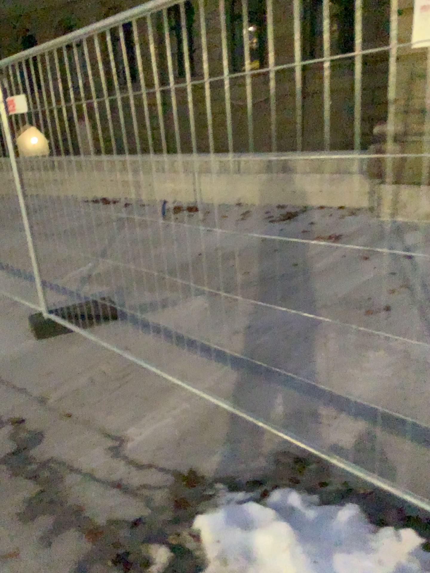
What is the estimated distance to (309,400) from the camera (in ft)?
8.48

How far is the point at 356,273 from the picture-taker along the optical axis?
15.0 ft

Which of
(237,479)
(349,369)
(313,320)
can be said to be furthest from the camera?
(313,320)

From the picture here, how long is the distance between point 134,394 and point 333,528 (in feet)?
4.82

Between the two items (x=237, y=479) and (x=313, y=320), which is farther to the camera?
(x=313, y=320)

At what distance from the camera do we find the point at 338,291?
4.14 metres

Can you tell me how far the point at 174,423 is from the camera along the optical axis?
8.12 feet

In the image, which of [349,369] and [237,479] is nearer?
[237,479]

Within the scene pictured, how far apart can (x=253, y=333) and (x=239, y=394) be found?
833mm

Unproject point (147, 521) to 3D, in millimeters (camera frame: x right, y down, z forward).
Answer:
(-261, 952, 1858)

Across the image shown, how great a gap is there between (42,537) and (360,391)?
1.73 meters

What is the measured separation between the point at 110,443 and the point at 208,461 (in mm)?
532

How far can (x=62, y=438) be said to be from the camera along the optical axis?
2.42 m

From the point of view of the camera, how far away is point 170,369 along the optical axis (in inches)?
119

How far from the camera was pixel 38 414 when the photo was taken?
2.67 meters

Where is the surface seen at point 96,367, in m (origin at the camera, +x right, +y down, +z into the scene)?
(-0.79, 0.58, 3.14)

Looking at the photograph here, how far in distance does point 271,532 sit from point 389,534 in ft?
1.29

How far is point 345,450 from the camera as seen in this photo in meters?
2.11

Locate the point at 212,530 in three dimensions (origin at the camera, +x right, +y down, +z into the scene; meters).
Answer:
(0.00, 0.90, 1.70)

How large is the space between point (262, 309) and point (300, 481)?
2.02 m

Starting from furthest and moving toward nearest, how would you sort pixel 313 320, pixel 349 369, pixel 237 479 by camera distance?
pixel 313 320 → pixel 349 369 → pixel 237 479

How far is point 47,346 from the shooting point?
3.52 metres
